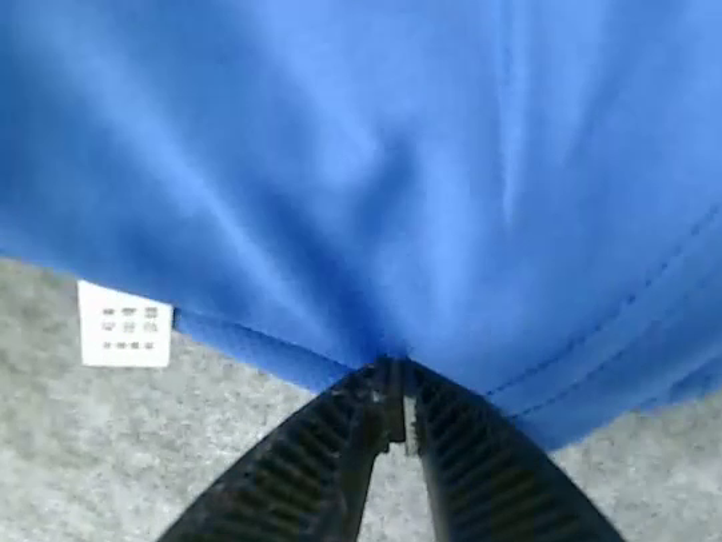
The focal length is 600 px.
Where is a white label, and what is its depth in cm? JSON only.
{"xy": [127, 325], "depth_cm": 13.0}
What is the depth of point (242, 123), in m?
0.104
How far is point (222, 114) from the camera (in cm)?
10.3
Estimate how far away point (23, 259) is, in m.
0.121
